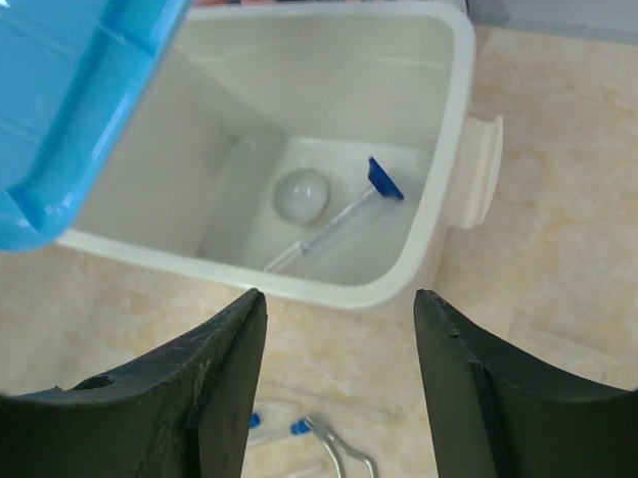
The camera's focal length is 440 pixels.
the white bin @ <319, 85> left or right of hand: Left.
the blue lid @ <42, 56> left or right of hand: Left.
